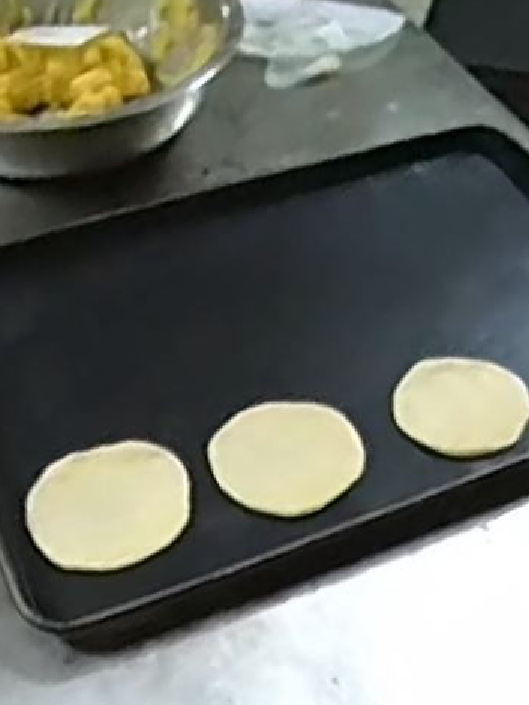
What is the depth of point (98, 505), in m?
0.783
